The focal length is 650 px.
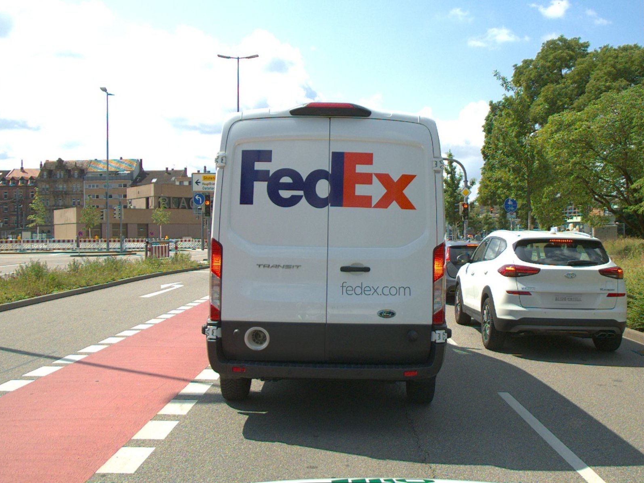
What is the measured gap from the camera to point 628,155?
3094 centimetres

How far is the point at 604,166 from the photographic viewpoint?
30466 millimetres

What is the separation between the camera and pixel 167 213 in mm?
73107

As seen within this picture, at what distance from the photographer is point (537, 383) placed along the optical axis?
6988mm

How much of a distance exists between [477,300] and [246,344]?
614cm

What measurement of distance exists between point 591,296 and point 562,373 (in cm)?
141

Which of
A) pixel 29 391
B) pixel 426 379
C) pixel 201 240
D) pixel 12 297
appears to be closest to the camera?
pixel 426 379

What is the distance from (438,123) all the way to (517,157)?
49.5 ft

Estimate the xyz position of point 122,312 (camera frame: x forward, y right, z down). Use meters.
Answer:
(12.81, -3.88, 1.31)

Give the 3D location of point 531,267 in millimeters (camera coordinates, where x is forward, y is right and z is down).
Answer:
(8487, 2763, 320)

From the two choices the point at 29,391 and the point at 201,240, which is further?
the point at 201,240

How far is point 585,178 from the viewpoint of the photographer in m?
33.1

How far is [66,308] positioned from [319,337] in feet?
32.2

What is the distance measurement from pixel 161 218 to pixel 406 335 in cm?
7049

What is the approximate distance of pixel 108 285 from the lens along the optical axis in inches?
713

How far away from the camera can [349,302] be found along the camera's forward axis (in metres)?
5.11

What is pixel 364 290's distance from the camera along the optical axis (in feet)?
16.8

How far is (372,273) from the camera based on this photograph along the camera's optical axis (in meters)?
5.16

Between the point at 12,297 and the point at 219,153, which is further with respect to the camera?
the point at 12,297

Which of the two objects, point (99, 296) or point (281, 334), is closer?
point (281, 334)

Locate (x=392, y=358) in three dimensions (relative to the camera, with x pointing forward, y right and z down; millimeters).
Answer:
(5088, 553, 876)

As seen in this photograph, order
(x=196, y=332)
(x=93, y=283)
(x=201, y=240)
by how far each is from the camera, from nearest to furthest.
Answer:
(x=196, y=332)
(x=93, y=283)
(x=201, y=240)

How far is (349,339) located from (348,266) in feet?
1.79
